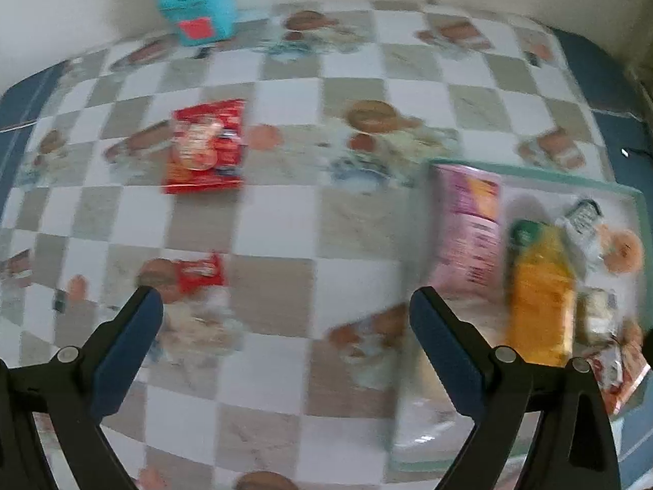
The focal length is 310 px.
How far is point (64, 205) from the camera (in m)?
0.300
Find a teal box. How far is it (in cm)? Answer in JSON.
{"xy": [202, 10], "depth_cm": 30.4}
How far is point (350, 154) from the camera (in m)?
0.263
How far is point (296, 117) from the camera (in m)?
0.287
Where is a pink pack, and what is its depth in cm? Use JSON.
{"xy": [466, 266], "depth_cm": 17.7}
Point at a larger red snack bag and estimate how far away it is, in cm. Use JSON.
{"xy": [207, 152], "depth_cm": 25.3}
